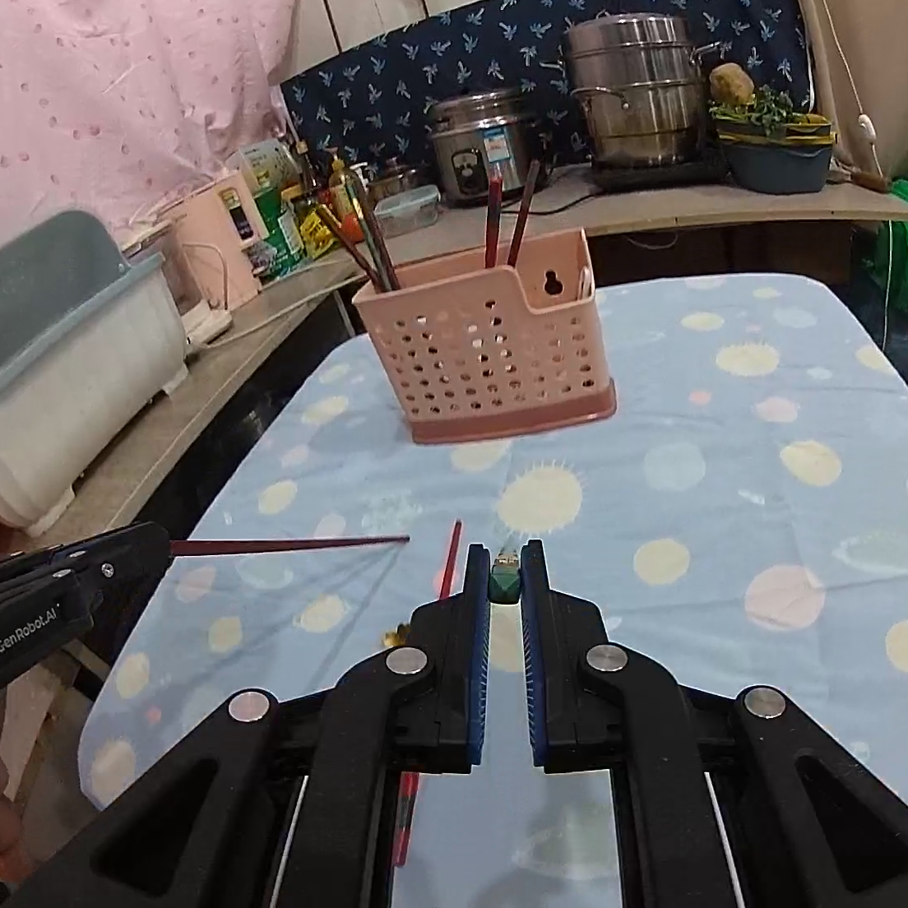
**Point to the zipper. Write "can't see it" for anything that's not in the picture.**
can't see it

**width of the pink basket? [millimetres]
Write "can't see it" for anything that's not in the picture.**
About 182 mm.

